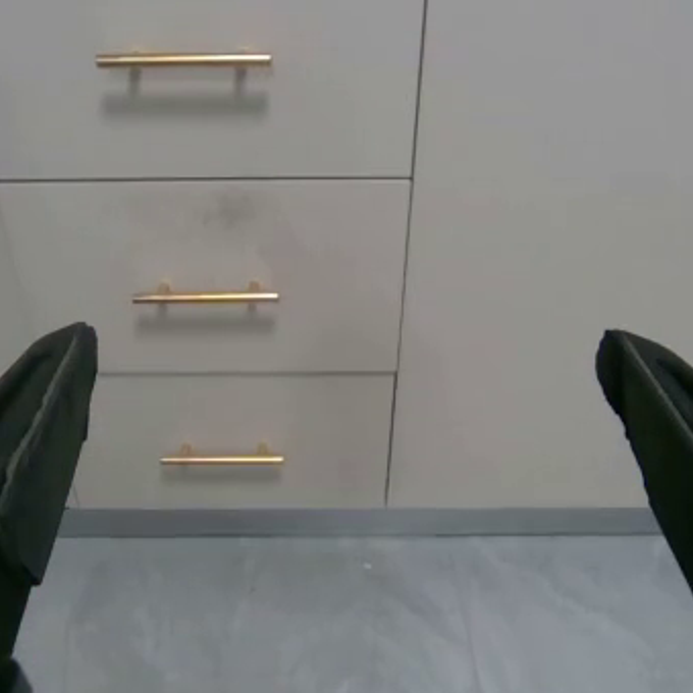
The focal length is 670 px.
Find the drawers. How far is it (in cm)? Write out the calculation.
Position in the image: (204, 241)
Edge pixels: (21, 278), (400, 278)
Span in the image = 400 - 21 = 379 px
Real span ≈ 39.6 cm
Depth = focal length × real span / span in the image = 670 × 39.6 / 379 = 70.0 cm
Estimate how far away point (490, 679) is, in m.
0.818
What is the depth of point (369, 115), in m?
0.595
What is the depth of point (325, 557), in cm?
91.9
